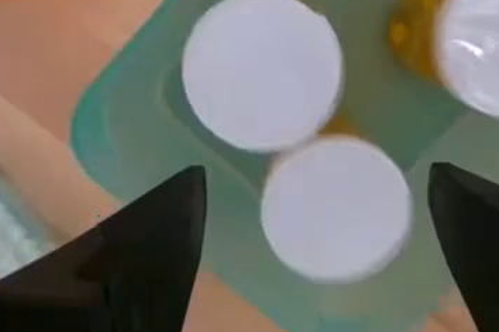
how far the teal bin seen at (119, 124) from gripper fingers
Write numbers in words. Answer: Twelve centimetres.
